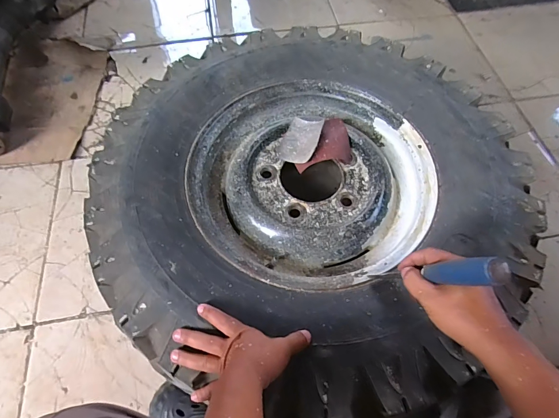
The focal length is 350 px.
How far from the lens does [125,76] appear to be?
3.330ft

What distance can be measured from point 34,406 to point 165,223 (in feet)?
1.341

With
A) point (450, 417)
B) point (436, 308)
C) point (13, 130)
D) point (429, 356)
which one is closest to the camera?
point (436, 308)

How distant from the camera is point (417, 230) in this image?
587mm

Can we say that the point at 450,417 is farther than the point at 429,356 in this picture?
Yes

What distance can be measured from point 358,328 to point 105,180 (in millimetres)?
474

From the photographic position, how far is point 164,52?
1.064 m

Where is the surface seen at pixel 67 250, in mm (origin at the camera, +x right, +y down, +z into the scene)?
(-449, 87, 750)

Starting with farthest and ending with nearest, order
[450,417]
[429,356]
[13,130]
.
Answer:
[13,130] → [450,417] → [429,356]

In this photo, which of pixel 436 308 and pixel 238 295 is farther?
pixel 238 295

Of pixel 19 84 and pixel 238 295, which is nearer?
pixel 238 295

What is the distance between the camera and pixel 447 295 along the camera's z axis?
356 millimetres

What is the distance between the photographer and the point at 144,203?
563 millimetres

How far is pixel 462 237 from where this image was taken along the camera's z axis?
1.749ft

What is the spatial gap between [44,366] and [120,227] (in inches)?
12.91

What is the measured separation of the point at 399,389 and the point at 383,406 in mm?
30

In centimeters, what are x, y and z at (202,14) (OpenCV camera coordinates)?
(-24.8, -62.4, 113.5)

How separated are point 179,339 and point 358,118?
544 mm

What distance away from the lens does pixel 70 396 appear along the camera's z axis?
61.4 cm

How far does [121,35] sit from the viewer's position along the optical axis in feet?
3.567

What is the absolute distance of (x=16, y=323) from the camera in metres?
0.679

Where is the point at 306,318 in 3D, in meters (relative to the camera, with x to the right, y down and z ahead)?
(0.037, 0.150, 0.482)

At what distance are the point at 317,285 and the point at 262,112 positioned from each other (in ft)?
1.283
